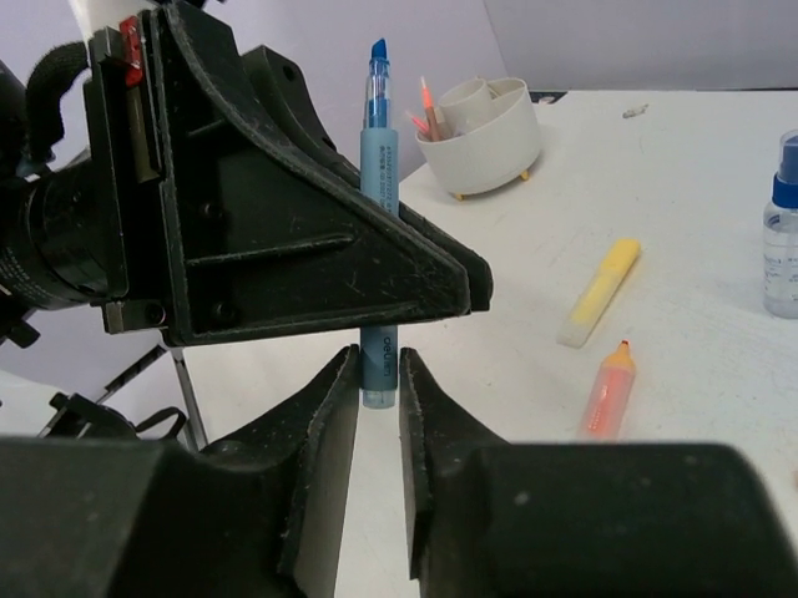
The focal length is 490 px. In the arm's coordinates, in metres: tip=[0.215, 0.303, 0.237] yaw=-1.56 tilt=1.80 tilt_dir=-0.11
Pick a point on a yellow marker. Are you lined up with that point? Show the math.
Yellow marker: at (582, 318)
Going straight down, the gripper lands at: (378, 360)
Error right in the image ≈ 0.079 m
Error up in the image ≈ 0.206 m
Image right, in the arm's axes = (cos(yaw), sin(yaw)) = (cos(-1.56), sin(-1.56)) = (0.011, -1.000)
Image up, in the arm's axes = (-sin(yaw), cos(yaw)) = (1.000, 0.011)
Move = error right · image right + error up · image up = 0.079 · (0.011, -1.000) + 0.206 · (1.000, 0.011) = (0.207, -0.077) m
New position = tip + move = (0.215, 0.303) + (0.207, -0.077) = (0.422, 0.226) m
Length of the move = √(0.207² + (-0.077)²) = 0.221 m
Lined up (within 0.02 m)? 0.221 ≥ 0.02, so no
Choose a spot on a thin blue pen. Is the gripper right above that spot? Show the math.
Thin blue pen: at (378, 137)
Going straight down, the gripper lands at: (378, 360)
Error right in the image ≈ 0.026 m
Error up in the image ≈ 0.028 m
Image right, in the arm's axes = (cos(yaw), sin(yaw)) = (cos(-1.56), sin(-1.56)) = (0.011, -1.000)
Image up, in the arm's axes = (-sin(yaw), cos(yaw)) = (1.000, 0.011)
Move = error right · image right + error up · image up = 0.026 · (0.011, -1.000) + 0.028 · (1.000, 0.011) = (0.028, -0.026) m
New position = tip + move = (0.215, 0.303) + (0.028, -0.026) = (0.243, 0.277) m
Length of the move = √(0.028² + (-0.026)²) = 0.038 m
Lined up (within 0.02 m)? 0.038 ≥ 0.02, so no
